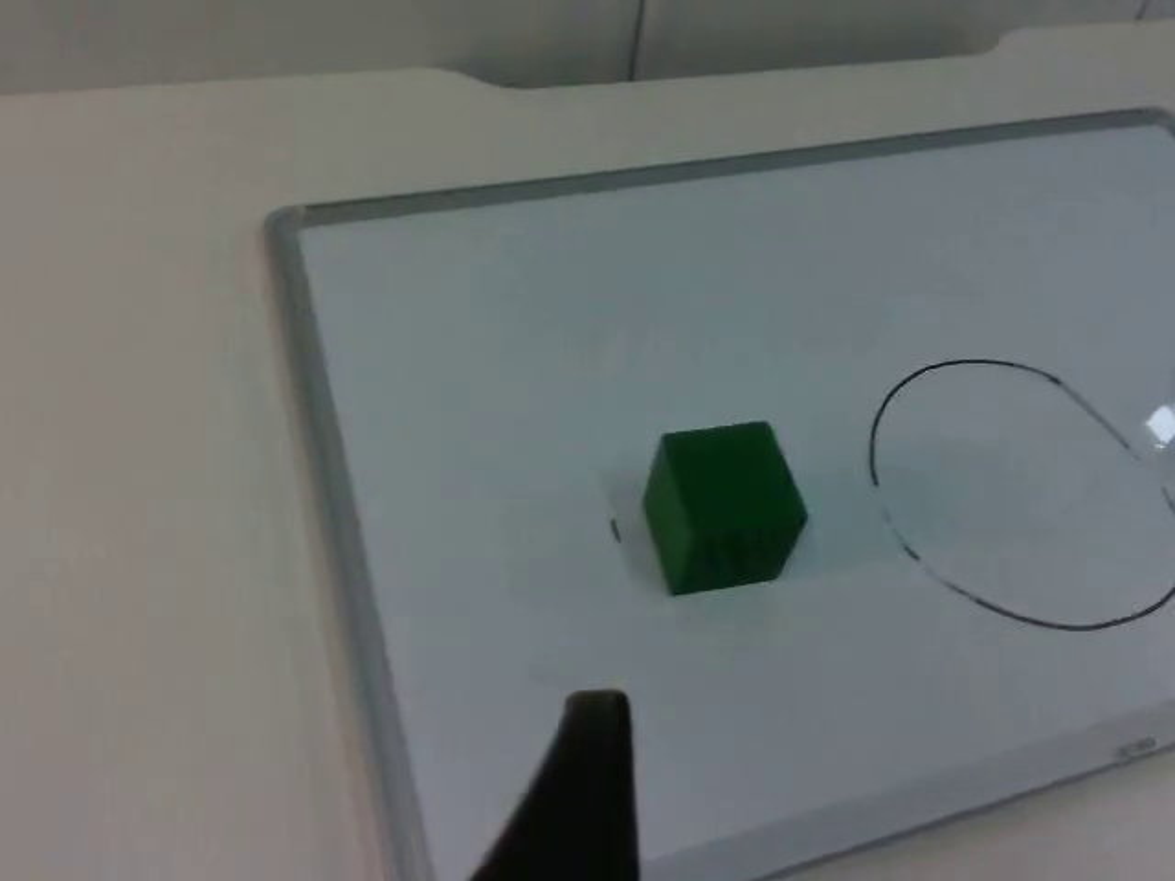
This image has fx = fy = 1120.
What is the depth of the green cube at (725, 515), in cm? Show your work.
Real span ≈ 6.8 cm
Endpoints: (712, 428), (736, 586)
Apparent span = √((736 - 712)² + (586 - 428)²) = 160 px
Depth = focal length × real span / apparent span = 1120 × 6.8 / 160 = 47.6 cm
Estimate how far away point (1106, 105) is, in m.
0.76
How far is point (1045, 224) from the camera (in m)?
0.66
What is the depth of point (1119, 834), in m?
0.44
